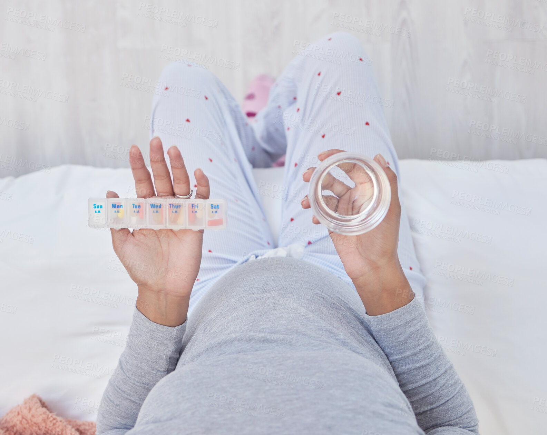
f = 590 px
The clear drinking glass is at a depth of 65.2 cm.
Along the camera's viewing axis, the weekly pill organizer is 62.4 cm out.
Seen from the camera, of the spot at pixel [467, 250] and the spot at pixel [154, 243] the further one is the spot at pixel [467, 250].
Seen from the camera, the spot at pixel [304, 360] lies at a depth of 53.8 cm.
Relative to the camera, the spot at pixel [369, 117] sits at a depth of 81.9 cm.
